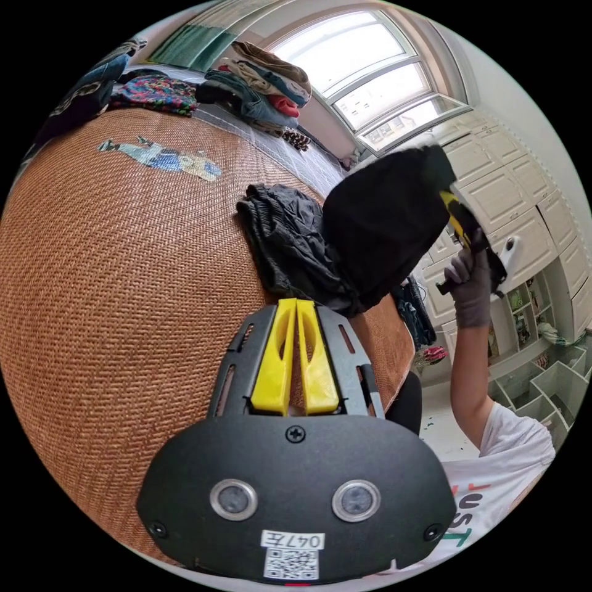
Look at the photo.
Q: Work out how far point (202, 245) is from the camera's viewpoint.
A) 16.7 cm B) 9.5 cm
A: A
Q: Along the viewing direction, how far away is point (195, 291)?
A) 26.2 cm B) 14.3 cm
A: B
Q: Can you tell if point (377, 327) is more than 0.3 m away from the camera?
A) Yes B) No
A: A
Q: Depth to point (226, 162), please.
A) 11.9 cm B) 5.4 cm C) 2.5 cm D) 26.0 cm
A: D
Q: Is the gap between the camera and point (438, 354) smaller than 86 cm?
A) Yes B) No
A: B
